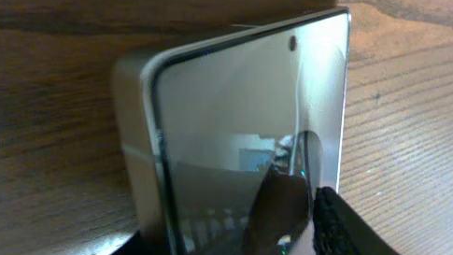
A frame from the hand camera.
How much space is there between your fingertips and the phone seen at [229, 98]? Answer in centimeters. 4.5 cm
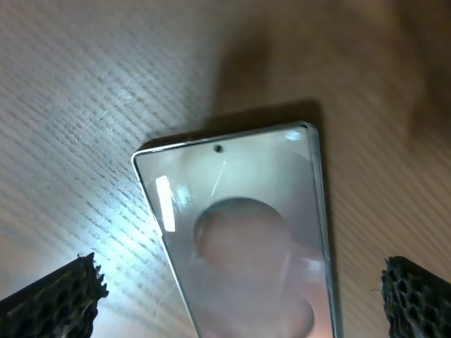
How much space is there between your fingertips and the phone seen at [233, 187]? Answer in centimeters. 4.7 cm
